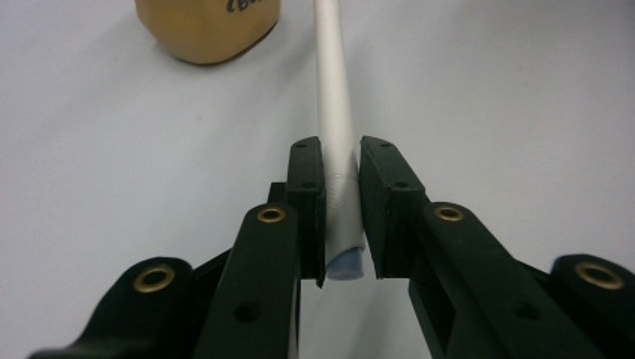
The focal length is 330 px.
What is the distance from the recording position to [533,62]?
0.188 meters

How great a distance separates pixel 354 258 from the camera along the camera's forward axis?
0.291 ft

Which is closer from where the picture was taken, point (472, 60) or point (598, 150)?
point (598, 150)

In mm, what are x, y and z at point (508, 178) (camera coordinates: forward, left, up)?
(147, -87, 1)

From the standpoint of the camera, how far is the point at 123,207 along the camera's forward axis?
14.3 cm

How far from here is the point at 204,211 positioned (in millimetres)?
141

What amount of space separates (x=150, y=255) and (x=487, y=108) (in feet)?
0.575

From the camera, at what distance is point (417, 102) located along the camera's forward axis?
17.3 cm

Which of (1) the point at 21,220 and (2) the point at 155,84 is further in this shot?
(2) the point at 155,84

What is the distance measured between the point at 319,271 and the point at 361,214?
2.3 centimetres

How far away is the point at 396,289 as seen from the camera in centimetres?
12.2

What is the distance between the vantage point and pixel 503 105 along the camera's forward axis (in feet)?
0.560

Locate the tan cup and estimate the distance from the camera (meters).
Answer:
[207, 29], 0.167 meters

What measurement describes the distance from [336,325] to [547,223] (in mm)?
97

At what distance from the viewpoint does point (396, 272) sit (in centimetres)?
8.5

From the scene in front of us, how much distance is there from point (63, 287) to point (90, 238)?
0.020 metres

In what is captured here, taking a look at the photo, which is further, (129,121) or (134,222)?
(129,121)

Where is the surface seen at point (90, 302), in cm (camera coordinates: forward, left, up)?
(12.1, 8.5, -4.6)
